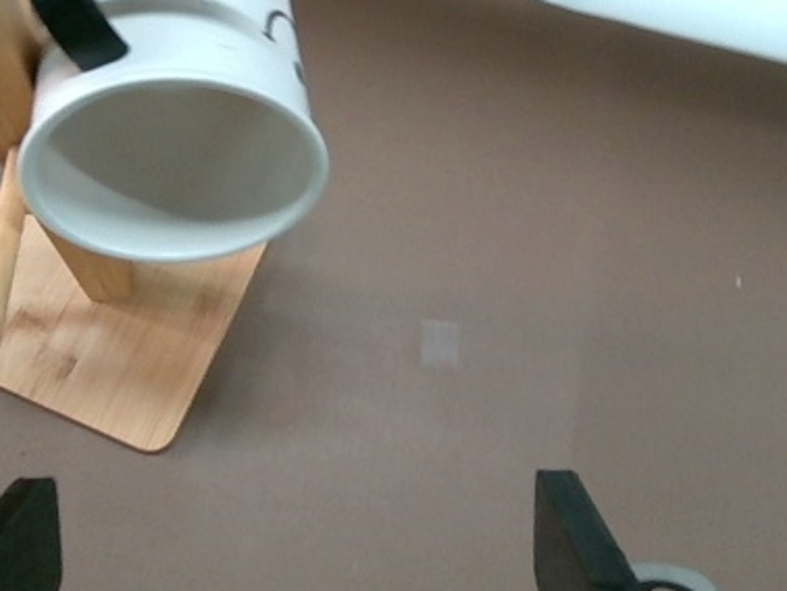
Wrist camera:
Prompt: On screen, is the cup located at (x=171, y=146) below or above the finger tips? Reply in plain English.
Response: The cup located at (x=171, y=146) appears above the finger tips in the frame.

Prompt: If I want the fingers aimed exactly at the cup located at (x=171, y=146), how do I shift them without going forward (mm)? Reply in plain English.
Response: Lining the jaws up with the cup located at (x=171, y=146) requires a translation of 54 mm to the left and 66 mm up.

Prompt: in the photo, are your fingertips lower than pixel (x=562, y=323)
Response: Yes.

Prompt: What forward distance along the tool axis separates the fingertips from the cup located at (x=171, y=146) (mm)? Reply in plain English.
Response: Looking down the gripper's axis, the fingertips are behind the cup located at (x=171, y=146) by 127 mm.

